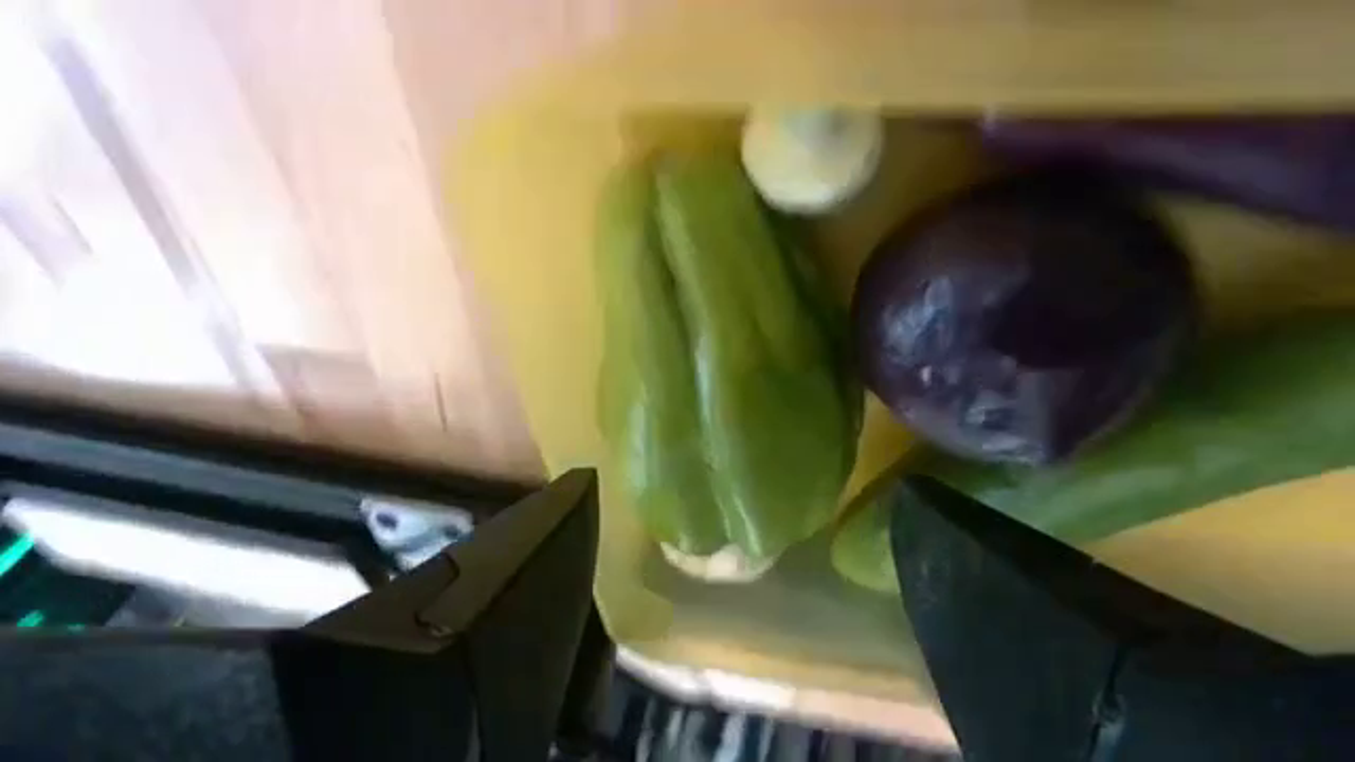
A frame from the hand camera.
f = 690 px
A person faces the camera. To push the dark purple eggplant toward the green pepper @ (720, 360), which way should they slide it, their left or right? right
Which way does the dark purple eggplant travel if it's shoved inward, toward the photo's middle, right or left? left
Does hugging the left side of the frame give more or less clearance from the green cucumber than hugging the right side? more
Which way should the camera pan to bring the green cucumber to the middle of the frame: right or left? right
